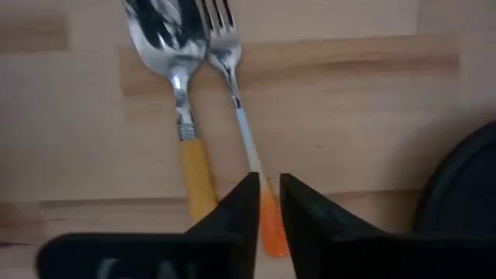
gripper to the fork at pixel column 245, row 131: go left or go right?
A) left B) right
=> A)
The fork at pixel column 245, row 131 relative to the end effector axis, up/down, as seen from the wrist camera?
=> 11 millimetres up.
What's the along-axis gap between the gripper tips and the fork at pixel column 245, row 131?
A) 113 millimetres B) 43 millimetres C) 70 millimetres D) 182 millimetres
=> B)
